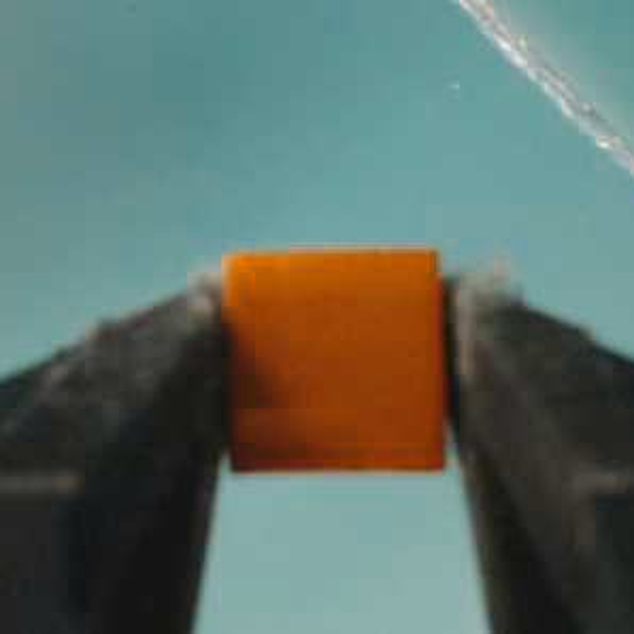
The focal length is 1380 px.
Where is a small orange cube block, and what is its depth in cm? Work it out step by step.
Position in the image: (332, 358)
Edge pixels: (332, 250), (339, 471)
Apparent size = √((339 - 332)² + (471 - 250)²) = 221 px
Physical size ≈ 2.2 cm
Distance from the camera = focal length · physical size / apparent size = 1380 · 2.2 / 221 = 13.7 cm
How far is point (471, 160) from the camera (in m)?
0.308
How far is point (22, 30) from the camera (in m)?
0.314
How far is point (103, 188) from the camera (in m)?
0.311
